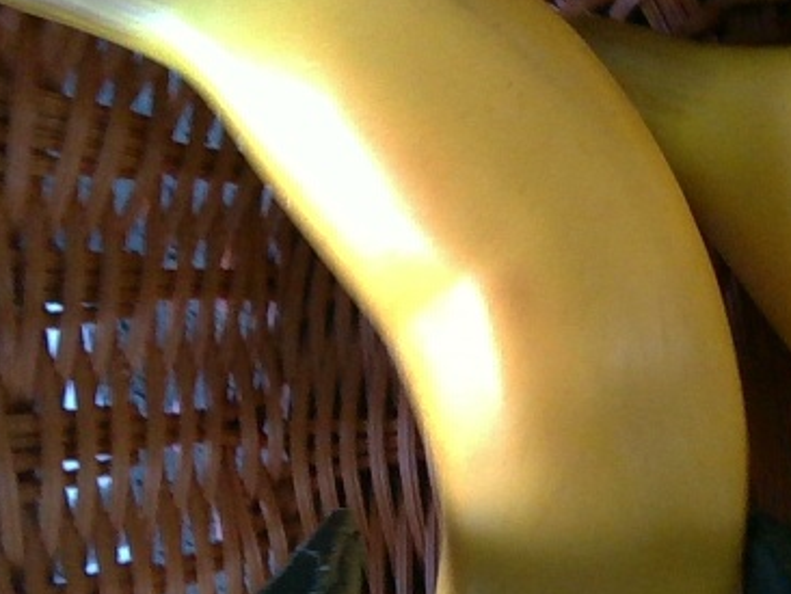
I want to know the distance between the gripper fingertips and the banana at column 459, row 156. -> 4.5 centimeters.
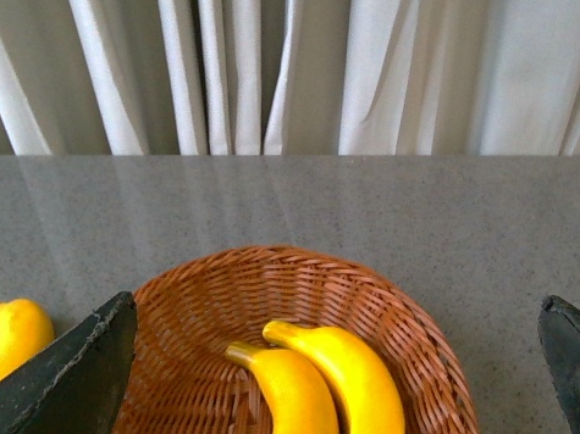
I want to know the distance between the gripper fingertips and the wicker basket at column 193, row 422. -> 26.6 centimeters.
